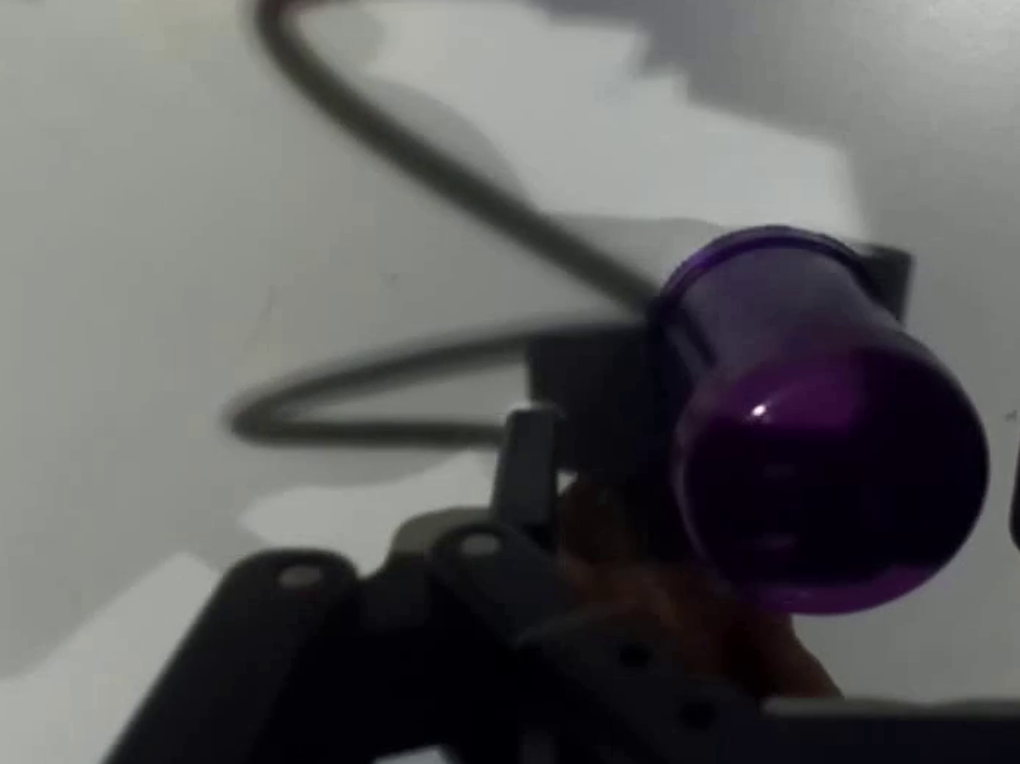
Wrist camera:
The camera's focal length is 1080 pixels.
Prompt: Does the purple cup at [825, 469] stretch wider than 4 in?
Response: No.

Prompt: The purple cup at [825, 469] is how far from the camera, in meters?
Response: About 0.155 m.

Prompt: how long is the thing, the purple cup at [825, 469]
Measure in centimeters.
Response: About 7.1 cm.

